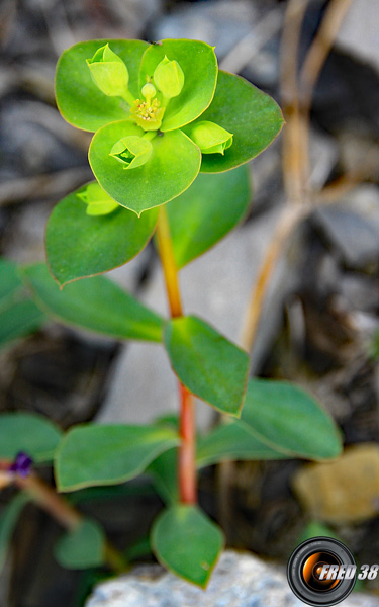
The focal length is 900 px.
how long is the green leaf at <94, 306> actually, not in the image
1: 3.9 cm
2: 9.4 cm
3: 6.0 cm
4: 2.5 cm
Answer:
4
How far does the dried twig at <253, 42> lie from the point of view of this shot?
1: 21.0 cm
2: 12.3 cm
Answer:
1
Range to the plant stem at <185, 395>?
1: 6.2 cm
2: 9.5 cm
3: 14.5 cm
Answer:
3
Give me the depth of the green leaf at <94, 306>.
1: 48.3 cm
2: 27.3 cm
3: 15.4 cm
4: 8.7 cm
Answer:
3
